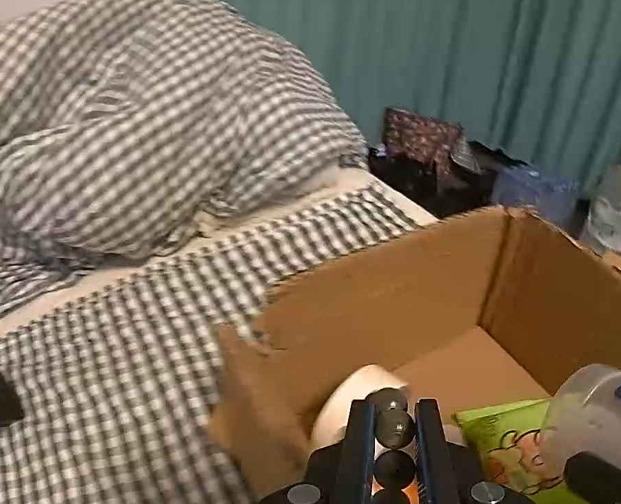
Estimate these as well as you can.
Depth-wise, the surface at [494, 465] or the surface at [212, 123]: which comes first?
surface at [494, 465]
From the camera's point of view, is the surface at [180, 286] or the surface at [238, 214] farther away?
surface at [238, 214]
Camera-to-surface at [233, 478] range? (in cm) Number only.
30.3
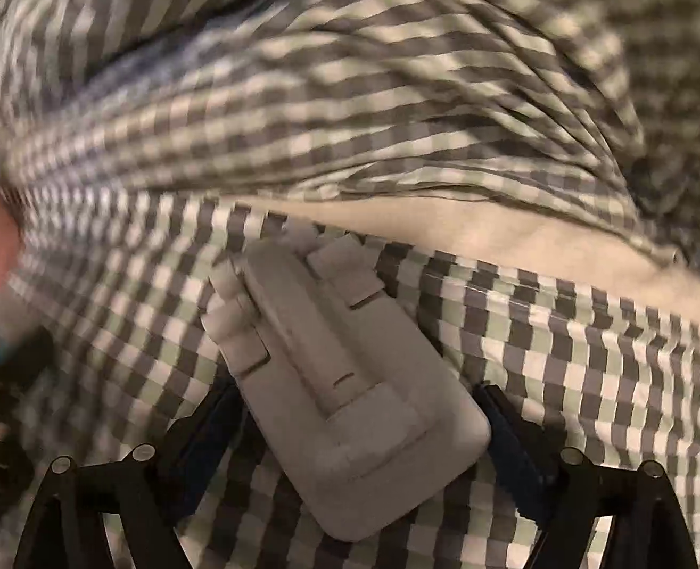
Depth-wise, the surface at [566, 490] or the surface at [414, 362]: which comes first?
surface at [566, 490]
From the camera's point of view, is the surface at [301, 499] or the surface at [581, 182] farther away?
surface at [581, 182]
Camera-to-surface at [507, 192] range? (in cm) Number only.
14.4
